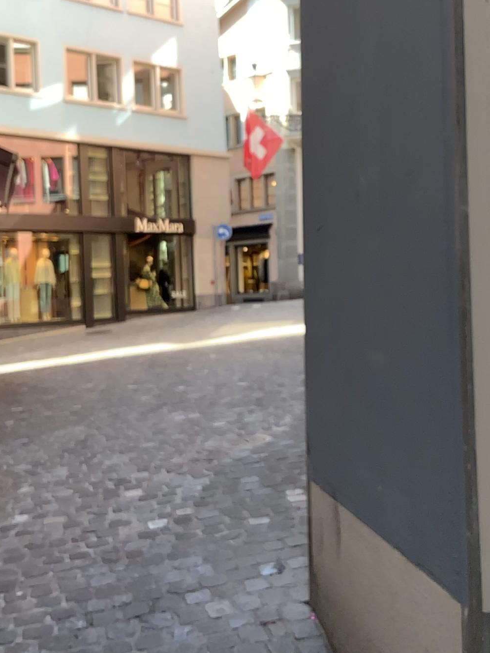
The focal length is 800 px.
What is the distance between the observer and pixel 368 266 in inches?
78.4

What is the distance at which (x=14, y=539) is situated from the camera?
3.50m

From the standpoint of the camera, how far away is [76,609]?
2777mm

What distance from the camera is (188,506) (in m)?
3.73

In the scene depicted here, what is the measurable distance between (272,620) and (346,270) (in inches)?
46.6

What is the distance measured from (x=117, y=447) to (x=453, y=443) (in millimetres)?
3606

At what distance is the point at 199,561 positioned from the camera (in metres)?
3.07

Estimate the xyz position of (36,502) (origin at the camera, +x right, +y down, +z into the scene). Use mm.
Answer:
(-1019, 859, 3982)

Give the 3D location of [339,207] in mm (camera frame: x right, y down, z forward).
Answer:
(261, -330, 2191)

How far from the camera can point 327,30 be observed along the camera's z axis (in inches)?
86.5

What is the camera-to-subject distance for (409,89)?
1.71 metres

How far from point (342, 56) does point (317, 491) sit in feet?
4.33

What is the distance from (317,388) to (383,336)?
581 millimetres

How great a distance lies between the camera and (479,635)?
157 cm

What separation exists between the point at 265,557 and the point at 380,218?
5.32 feet

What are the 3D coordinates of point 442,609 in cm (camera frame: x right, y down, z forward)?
(41, 58, 168)

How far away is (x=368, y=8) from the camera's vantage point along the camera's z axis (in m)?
1.91
